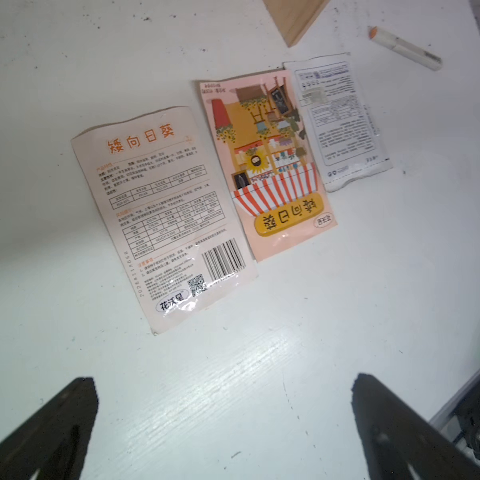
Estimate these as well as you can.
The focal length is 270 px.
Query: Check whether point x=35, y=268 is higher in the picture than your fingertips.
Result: Yes.
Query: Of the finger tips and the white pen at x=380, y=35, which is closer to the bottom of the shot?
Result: The finger tips are nearer the bottom of the shot than the white pen at x=380, y=35.
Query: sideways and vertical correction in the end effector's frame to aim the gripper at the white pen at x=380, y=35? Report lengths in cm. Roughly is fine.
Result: It's 21 cm to the right and 15 cm up.
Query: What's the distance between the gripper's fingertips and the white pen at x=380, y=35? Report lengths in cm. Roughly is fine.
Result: Estimated at 45 cm.
